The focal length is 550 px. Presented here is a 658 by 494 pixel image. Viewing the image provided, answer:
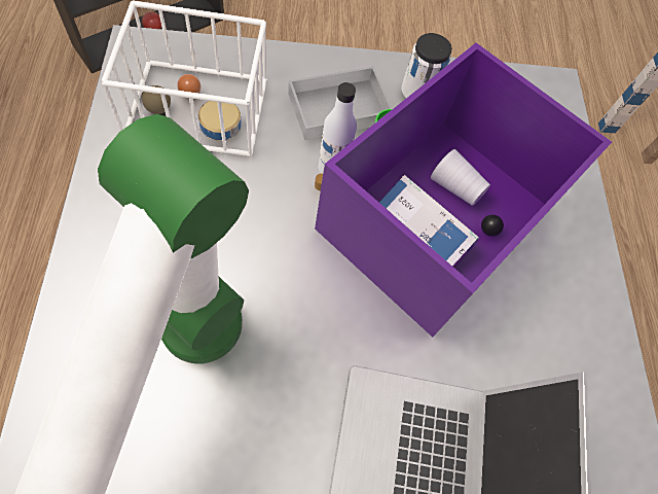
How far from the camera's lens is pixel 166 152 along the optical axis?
1.790ft

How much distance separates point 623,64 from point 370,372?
2311mm

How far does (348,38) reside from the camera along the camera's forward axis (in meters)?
2.434

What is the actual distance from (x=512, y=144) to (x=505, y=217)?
146mm

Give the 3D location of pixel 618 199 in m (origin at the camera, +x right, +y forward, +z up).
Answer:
(1.161, 2.192, 0.192)

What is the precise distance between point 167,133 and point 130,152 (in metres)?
0.042

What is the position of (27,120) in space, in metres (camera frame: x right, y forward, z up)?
(-1.142, 2.088, 0.477)

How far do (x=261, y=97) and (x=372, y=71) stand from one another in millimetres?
250

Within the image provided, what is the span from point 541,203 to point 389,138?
37.9 cm

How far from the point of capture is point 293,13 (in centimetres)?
246.8

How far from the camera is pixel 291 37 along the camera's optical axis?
2404 millimetres

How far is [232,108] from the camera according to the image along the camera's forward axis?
1.121 meters

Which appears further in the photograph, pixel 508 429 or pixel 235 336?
pixel 235 336

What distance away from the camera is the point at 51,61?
2.222 meters

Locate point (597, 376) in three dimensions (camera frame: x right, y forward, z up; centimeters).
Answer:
(48.3, 98.2, -23.2)

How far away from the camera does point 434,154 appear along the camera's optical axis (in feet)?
3.800

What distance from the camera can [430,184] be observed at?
1124 millimetres

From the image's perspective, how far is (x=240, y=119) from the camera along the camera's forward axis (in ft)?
3.663

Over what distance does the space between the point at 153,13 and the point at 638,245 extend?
7.045ft
